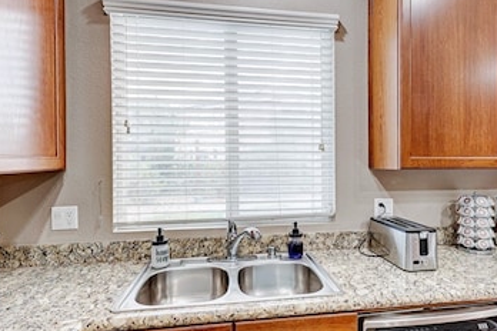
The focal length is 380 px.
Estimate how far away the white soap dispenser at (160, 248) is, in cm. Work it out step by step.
Endpoints: (160, 227), (160, 268)
Real size ≈ 18.5 cm
Size in pixels = 268 - 227 = 41 px
Depth = focal length × real size / size in pixels = 380 × 18.5 / 41 = 171.5 cm
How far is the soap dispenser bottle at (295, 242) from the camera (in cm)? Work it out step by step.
Endpoints: (295, 221), (295, 259)
Real size ≈ 18.4 cm
Size in pixels = 259 - 221 = 38 px
Depth = focal length × real size / size in pixels = 380 × 18.4 / 38 = 184.0 cm
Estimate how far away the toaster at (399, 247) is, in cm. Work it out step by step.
Endpoints: (369, 243), (437, 243)
Real size ≈ 28.9 cm
Size in pixels = 437 - 369 = 68 px
Depth = focal length × real size / size in pixels = 380 × 28.9 / 68 = 161.5 cm
